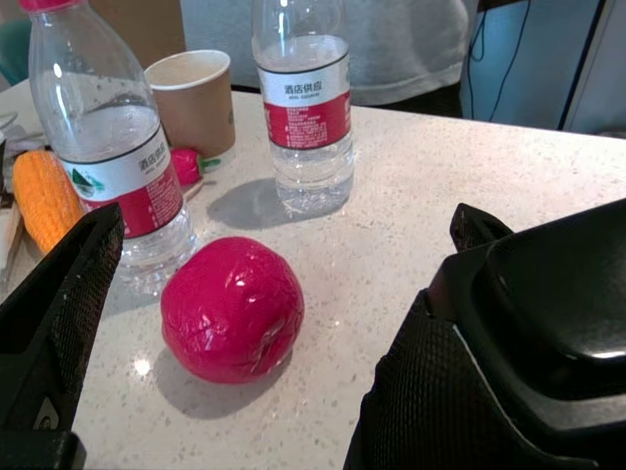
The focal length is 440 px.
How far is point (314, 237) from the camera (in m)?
0.35
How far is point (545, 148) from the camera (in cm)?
38.6
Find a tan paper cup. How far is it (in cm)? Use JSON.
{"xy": [194, 98], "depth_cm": 38.3}
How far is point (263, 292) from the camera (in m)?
0.23
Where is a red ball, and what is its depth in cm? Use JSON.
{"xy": [232, 310], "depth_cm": 22.2}
